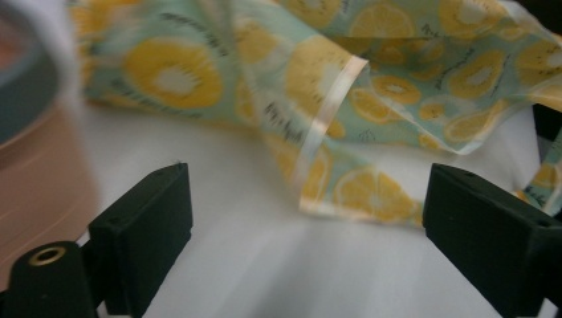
How far does the camera sit from point x=313, y=54?
[A] 14.5cm
[B] 31.7cm
-> A
Find the depth of point x=159, y=232.
[A] 7.7cm
[B] 3.8cm
-> A
How far into the scene is point x=21, y=86, counting from the camera?
[A] 7.8cm
[B] 4.8cm
[C] 12.8cm
[D] 2.9cm
-> A
